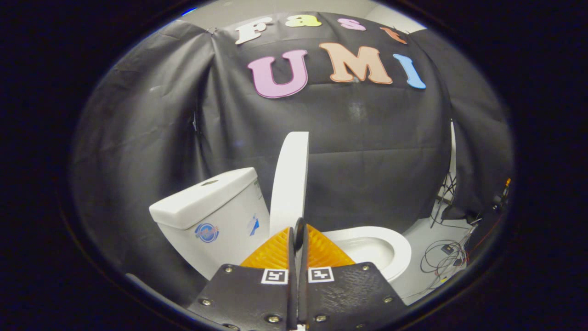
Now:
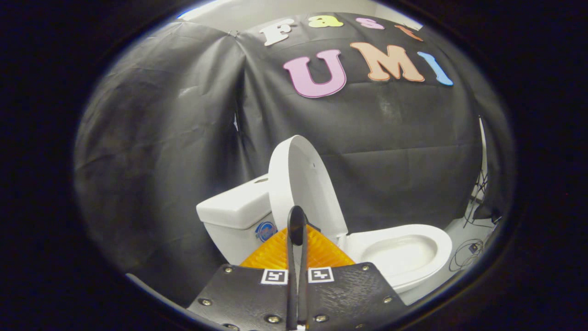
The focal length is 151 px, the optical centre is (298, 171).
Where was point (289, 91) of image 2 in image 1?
[250, 91]
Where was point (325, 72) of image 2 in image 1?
[287, 73]
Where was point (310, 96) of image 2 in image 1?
[269, 97]
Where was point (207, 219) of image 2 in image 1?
[159, 219]
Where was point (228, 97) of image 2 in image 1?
[189, 97]
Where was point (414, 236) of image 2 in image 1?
[368, 237]
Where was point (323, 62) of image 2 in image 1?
[287, 62]
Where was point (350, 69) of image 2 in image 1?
[313, 69]
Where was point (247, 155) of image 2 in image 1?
[203, 156]
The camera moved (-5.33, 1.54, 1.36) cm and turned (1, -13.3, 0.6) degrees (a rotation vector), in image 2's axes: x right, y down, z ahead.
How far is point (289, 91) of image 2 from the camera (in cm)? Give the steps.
Match in image 1: (250, 91)
Lens distortion: too large to triangulate
Depth ~ 67.5 cm
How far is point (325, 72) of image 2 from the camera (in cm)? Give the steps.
Match in image 1: (287, 73)
Lens distortion: too large to triangulate
Depth ~ 58.0 cm
